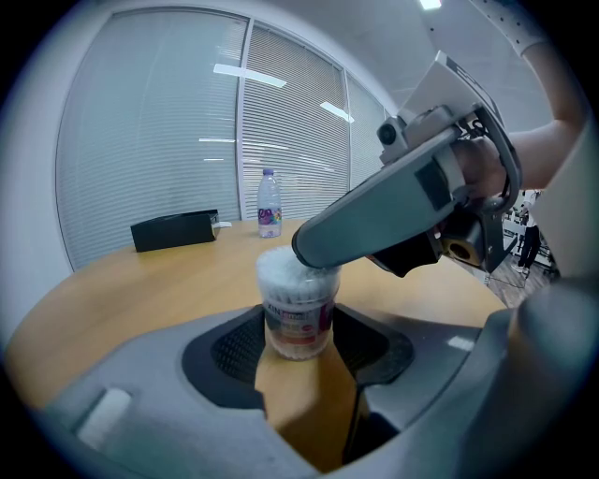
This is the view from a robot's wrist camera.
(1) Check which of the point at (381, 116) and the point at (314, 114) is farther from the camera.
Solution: point at (381, 116)
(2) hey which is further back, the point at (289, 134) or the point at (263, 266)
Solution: point at (289, 134)
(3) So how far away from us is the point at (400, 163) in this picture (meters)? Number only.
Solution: 0.046
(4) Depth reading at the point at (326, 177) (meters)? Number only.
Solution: 1.194
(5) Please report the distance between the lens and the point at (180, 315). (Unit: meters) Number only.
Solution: 0.119
